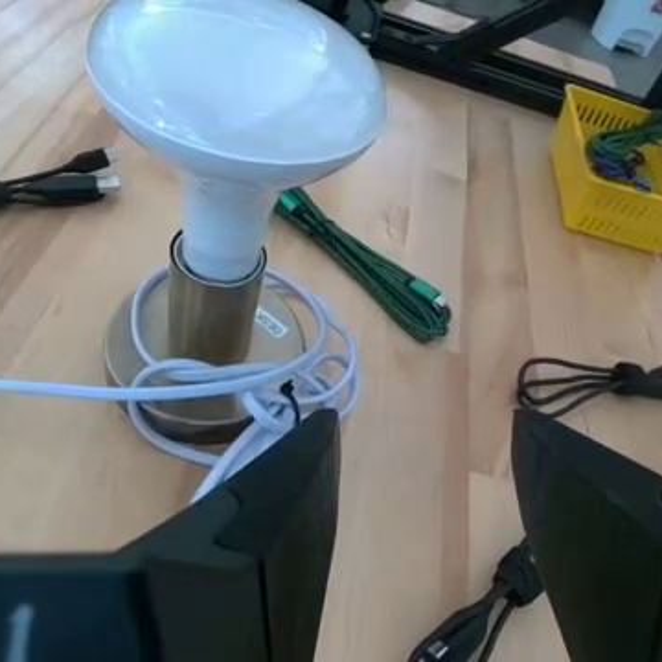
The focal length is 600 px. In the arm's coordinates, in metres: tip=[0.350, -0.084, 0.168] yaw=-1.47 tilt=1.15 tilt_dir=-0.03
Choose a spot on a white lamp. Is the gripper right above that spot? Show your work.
White lamp: at (238, 83)
Spot straight below the gripper: below the picture
Gap right in the picture ~ -0.056 m
Gap up in the picture ~ 0.115 m
Picture right, in the arm's axes = (cos(yaw), sin(yaw)) = (cos(-1.47), sin(-1.47)) = (0.101, -0.995)
Picture up, in the arm's axes = (-sin(yaw), cos(yaw)) = (0.995, 0.101)
Move = gap right * picture right + gap up * picture up = -0.056 * (0.101, -0.995) + 0.115 * (0.995, 0.101) = (0.109, 0.067) m
Target = tip + move = (0.350, -0.084) + (0.109, 0.067) = (0.459, -0.017) m
Distance to move = sqrt(0.109**2 + 0.067**2) = 0.128 m
Lined up (within 0.02 m)? 0.128 >= 0.02, so no
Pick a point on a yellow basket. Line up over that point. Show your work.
Yellow basket: at (631, 217)
Spot straight below the gripper: below the picture
Gap right in the picture ~ 0.226 m
Gap up in the picture ~ 0.326 m
Picture right, in the arm's axes = (cos(yaw), sin(yaw)) = (cos(-1.47), sin(-1.47)) = (0.101, -0.995)
Picture up, in the arm's axes = (-sin(yaw), cos(yaw)) = (0.995, 0.101)
Move = gap right * picture right + gap up * picture up = 0.226 * (0.101, -0.995) + 0.326 * (0.995, 0.101) = (0.347, -0.192) m
Target = tip + move = (0.350, -0.084) + (0.347, -0.192) = (0.697, -0.276) m
Distance to move = sqrt(0.347**2 + (-0.192)**2) = 0.397 m
Lined up to begin with (within 0.02 m)? 0.397 >= 0.02, so no
